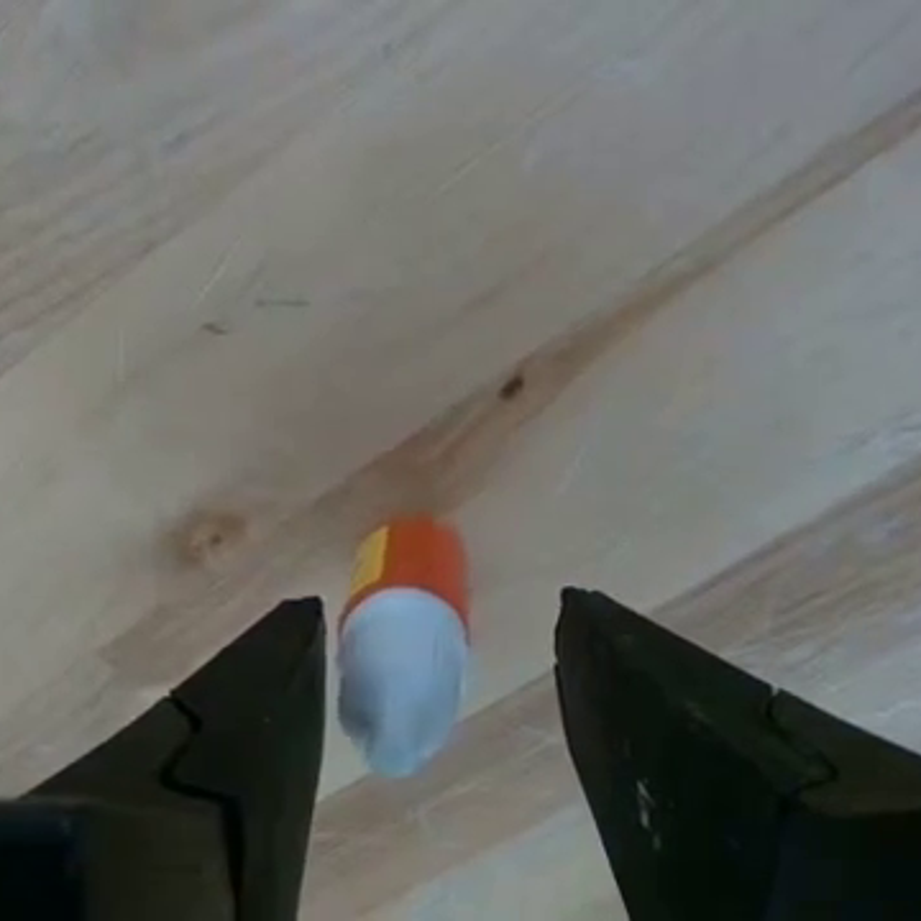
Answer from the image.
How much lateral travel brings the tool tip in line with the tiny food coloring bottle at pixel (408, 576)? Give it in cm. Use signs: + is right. -0.3
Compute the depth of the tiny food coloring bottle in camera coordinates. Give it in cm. 11.0
